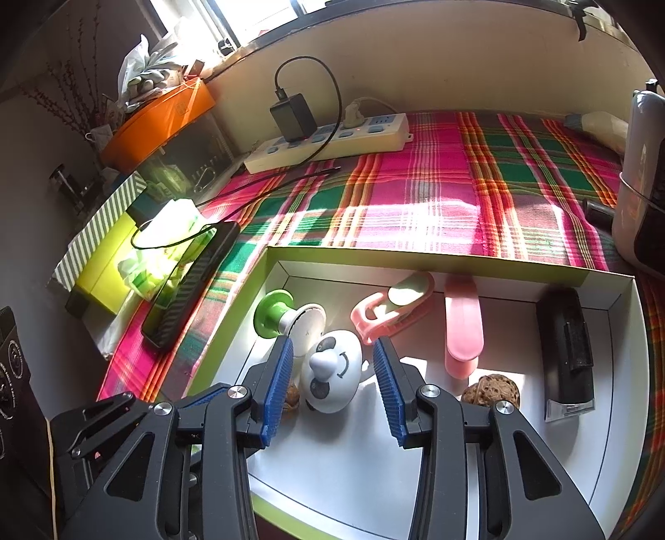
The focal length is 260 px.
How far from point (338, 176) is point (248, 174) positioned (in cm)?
20.4

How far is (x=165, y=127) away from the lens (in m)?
0.298

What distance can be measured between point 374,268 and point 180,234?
0.250 m

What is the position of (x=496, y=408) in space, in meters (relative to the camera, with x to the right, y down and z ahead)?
(0.055, 0.043, 0.063)

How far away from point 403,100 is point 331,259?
336 mm

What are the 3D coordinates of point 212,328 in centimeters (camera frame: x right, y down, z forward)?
(-10.2, 4.3, 20.1)

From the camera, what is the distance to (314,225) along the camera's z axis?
0.228m

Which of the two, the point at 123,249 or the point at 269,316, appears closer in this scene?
the point at 269,316

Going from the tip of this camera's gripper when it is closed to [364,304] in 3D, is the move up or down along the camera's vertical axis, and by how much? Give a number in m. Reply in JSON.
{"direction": "up", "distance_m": 0.023}

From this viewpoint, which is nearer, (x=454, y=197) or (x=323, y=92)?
(x=454, y=197)

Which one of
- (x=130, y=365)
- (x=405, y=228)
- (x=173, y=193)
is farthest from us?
(x=173, y=193)

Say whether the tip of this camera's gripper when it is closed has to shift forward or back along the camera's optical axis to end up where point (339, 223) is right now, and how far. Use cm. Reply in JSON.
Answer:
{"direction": "forward", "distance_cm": 8.8}

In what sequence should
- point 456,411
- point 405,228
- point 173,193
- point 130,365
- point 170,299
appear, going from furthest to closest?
1. point 173,193
2. point 170,299
3. point 130,365
4. point 405,228
5. point 456,411

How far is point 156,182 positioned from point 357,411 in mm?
502

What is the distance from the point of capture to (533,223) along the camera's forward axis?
0.146 m

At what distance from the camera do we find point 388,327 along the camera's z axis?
136 millimetres

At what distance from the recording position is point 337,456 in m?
0.109

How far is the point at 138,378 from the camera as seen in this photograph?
19.9 cm

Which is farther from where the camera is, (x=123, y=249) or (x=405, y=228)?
(x=123, y=249)

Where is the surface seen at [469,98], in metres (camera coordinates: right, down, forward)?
(0.211, -0.275, 0.274)

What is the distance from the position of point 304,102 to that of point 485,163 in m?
0.257

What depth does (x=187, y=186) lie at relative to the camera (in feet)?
1.317

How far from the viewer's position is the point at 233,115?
425 millimetres

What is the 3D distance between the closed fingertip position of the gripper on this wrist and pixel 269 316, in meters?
0.044

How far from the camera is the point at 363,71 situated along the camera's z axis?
30.1cm

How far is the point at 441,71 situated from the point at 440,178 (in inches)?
8.90

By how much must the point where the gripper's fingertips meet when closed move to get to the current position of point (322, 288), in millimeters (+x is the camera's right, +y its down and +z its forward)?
(-7, -29, 50)
